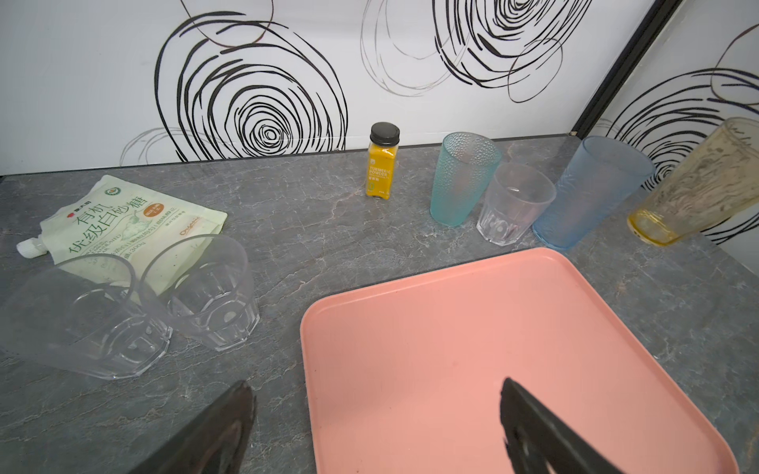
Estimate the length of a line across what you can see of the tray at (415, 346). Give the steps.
Physical span: about 39.5 cm
Opposite edges: (304, 361), (655, 361)
Apparent span = 655 - 304 = 351 px
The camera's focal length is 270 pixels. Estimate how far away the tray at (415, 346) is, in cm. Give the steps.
Distance = focal length * physical span / apparent span = 270 * 39.5 / 351 = 30.4 cm
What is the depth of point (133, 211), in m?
0.371
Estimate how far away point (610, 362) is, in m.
0.307
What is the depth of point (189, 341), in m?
0.284
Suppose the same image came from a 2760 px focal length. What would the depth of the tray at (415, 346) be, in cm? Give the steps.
Distance = focal length * physical span / apparent span = 2760 * 39.5 / 351 = 310.6 cm
